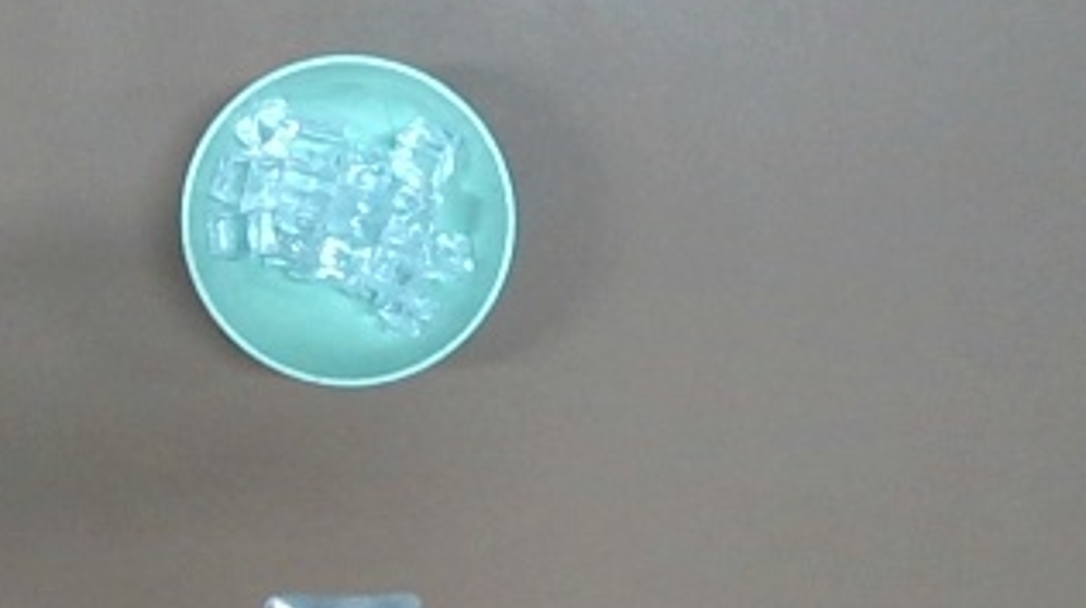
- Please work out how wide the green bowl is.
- That'd be about 14 cm.
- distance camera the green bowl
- Close to 57 cm.
